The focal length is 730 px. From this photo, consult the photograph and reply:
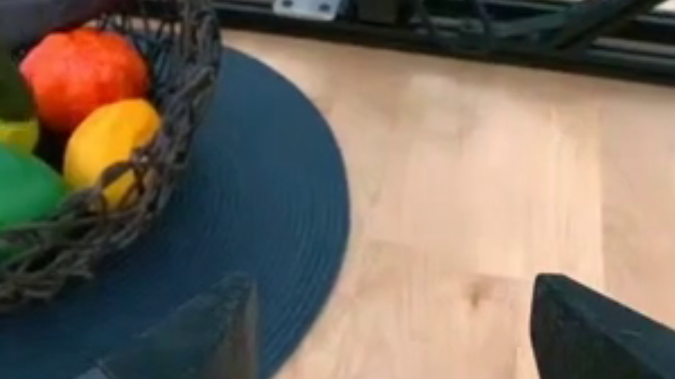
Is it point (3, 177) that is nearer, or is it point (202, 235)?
point (3, 177)

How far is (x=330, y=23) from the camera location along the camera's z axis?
0.574 metres

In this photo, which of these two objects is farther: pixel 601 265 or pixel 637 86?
pixel 637 86

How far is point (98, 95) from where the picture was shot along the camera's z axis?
17.77 inches

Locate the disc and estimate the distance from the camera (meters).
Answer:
(272, 199), 0.465 meters

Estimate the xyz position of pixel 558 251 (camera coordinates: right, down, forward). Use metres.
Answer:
(0.133, 0.037, 0.442)

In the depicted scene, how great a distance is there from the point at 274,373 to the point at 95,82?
212 mm

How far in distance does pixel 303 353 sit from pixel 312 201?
0.106 metres

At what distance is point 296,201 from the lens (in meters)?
0.463

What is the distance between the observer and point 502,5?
586mm

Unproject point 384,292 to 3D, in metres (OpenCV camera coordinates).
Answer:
(0.027, 0.059, 0.422)

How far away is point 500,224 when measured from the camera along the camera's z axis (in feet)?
1.499

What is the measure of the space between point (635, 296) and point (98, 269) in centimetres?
31.1

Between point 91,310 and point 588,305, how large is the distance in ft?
1.192

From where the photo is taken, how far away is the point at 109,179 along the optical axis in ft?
1.096

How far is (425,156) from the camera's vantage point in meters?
0.495

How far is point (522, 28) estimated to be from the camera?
0.554 meters

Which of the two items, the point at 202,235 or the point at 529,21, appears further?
the point at 529,21
